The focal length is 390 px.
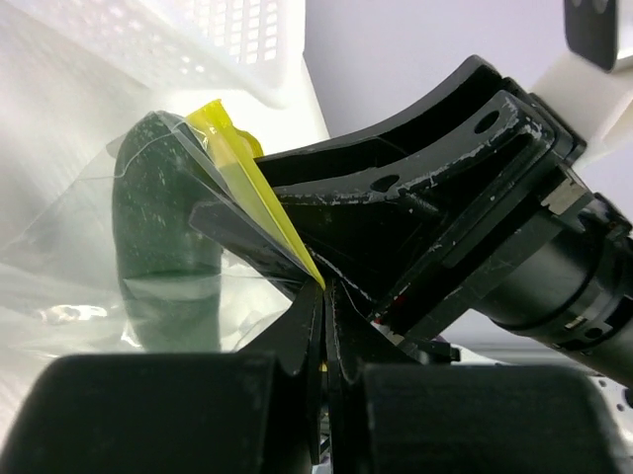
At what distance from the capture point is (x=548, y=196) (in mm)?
101

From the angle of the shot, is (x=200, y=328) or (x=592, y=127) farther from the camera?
(x=200, y=328)

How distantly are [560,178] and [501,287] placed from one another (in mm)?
47

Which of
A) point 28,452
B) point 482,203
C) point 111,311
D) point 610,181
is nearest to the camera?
point 28,452

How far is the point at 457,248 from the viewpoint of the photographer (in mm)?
117

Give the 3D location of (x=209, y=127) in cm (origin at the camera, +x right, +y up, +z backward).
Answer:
(-4.3, 4.2, -14.9)

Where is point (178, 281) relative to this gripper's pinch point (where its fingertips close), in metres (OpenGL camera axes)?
(-0.063, 0.000, -0.019)

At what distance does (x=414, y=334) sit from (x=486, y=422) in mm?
109

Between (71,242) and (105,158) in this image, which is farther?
(105,158)

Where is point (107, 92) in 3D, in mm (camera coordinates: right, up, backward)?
(-140, 95, -250)

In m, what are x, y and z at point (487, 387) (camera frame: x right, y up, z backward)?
(0.014, -0.013, -0.032)

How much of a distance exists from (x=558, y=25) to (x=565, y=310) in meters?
0.439

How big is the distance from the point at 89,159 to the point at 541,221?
24.5cm

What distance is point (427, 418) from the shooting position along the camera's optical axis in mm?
31

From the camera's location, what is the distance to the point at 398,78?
1.710 feet

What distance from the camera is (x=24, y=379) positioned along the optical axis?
0.631 ft

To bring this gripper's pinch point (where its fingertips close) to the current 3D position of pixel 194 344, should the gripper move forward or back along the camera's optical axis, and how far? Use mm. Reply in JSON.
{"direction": "forward", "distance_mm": 30}

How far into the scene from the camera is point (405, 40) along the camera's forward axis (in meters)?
0.496

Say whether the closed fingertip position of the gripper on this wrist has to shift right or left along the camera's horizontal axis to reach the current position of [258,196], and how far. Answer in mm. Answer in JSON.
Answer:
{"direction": "left", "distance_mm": 24}

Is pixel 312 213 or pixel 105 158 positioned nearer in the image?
pixel 312 213

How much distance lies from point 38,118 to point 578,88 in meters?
0.254

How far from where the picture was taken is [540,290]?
13.4cm

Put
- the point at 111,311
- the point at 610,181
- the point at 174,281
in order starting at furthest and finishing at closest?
the point at 610,181, the point at 111,311, the point at 174,281

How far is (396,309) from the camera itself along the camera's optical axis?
0.137 m

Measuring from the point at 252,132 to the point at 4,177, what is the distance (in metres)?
0.225

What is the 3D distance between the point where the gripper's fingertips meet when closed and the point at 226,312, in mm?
54

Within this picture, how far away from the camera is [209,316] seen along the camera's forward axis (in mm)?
175
